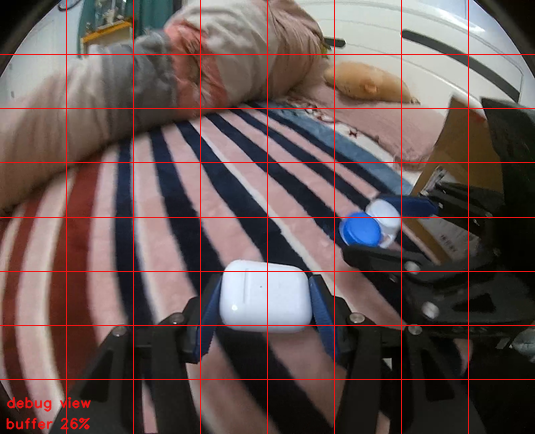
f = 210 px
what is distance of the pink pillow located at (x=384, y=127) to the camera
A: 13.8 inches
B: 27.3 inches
A
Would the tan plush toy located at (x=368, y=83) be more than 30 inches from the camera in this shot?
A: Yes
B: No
B
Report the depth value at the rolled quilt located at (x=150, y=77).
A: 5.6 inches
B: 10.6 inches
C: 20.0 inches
B
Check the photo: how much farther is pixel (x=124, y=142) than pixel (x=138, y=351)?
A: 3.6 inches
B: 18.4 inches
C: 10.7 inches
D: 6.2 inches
C
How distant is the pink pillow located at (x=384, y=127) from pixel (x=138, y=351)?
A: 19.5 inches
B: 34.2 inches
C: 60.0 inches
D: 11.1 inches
A
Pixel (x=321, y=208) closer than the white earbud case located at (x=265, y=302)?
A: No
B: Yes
A
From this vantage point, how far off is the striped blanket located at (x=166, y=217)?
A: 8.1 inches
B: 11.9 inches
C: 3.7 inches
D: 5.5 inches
A
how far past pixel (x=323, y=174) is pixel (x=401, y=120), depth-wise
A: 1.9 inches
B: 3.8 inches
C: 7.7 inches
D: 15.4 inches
A
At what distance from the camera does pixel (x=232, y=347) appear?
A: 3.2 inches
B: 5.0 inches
B
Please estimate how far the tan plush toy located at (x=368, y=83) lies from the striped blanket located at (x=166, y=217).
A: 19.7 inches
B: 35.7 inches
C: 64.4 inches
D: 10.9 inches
A
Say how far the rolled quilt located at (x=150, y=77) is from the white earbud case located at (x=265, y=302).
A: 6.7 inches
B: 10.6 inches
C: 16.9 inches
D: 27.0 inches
C
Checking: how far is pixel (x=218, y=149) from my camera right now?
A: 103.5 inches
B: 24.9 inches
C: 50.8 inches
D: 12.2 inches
D
